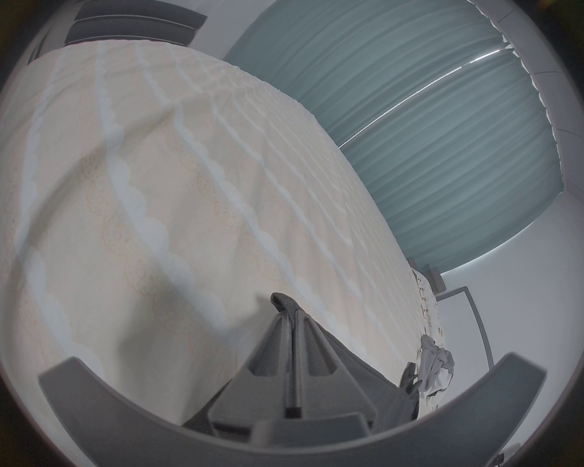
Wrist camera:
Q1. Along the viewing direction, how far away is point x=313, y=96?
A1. ~104.1 cm.

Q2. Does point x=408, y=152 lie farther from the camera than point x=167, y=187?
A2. Yes.

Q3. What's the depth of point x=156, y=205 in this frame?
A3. ~8.6 cm.

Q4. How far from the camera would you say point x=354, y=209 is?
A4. ~43.8 cm.

